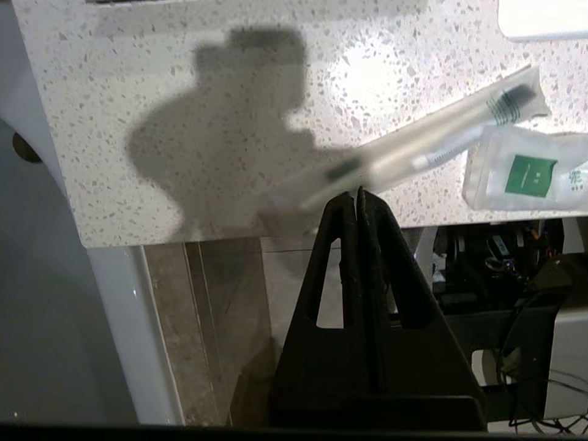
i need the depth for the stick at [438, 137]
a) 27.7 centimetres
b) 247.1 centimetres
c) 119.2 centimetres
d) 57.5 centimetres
a)
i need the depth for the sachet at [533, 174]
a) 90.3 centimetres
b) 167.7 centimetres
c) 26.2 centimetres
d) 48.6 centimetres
c)
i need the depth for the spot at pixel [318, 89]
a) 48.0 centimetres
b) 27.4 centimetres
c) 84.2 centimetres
b)
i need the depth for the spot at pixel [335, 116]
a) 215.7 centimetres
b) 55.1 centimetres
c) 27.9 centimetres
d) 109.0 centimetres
c)
